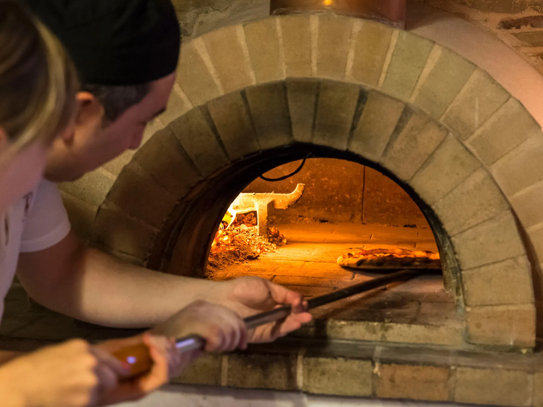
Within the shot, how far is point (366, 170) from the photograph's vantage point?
3.79 m

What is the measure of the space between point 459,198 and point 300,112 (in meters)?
0.51

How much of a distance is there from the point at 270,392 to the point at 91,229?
2.33 feet

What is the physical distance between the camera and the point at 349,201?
3.80 meters

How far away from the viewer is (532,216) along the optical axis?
1.54m

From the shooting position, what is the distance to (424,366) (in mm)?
1434

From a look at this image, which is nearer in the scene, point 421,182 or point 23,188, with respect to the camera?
point 23,188

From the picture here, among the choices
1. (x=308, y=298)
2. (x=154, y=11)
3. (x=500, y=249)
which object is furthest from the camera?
(x=308, y=298)

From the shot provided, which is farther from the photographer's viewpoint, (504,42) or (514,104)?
(504,42)

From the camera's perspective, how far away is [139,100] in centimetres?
95

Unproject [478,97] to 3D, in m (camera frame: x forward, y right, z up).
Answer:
(1.52, 0.57, 0.29)

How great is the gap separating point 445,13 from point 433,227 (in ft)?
2.71

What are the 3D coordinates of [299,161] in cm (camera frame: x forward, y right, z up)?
(385, 20, 29)

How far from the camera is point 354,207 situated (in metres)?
3.80

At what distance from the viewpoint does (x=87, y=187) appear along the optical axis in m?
1.71

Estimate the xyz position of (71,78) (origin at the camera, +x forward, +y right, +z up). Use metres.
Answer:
(0.71, -0.25, 0.16)

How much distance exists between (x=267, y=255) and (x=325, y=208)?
51.7 inches

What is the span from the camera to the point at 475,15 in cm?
207

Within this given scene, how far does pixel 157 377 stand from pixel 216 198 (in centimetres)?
125

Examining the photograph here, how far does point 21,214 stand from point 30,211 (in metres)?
0.08

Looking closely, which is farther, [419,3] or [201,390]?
[419,3]

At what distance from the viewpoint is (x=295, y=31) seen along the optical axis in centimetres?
158

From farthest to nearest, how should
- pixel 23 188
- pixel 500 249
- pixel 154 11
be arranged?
pixel 500 249 > pixel 154 11 > pixel 23 188
